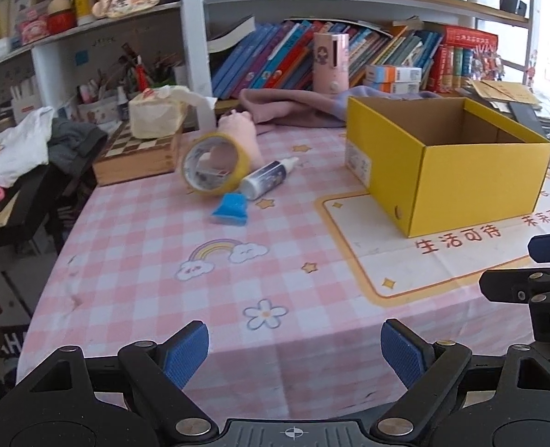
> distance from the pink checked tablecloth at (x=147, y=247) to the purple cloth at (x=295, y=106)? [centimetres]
approximately 43.6 centimeters
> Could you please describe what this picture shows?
The picture shows a table with an open yellow box, a roll of tape, a tube and a small blue object on it, with a row of books behind and dark gripper fingers with blue pads in the foreground.
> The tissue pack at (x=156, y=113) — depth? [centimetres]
approximately 55.7 centimeters
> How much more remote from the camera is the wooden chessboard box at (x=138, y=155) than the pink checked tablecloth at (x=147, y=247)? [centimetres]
approximately 14.0 centimeters
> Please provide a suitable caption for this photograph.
A robot's gripper faces a table holding a yellow box, a roll of tape and other small items.
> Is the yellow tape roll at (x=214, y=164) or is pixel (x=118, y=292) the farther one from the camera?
the yellow tape roll at (x=214, y=164)
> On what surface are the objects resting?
The objects are resting on a table covered with a pink and white checked tablecloth.
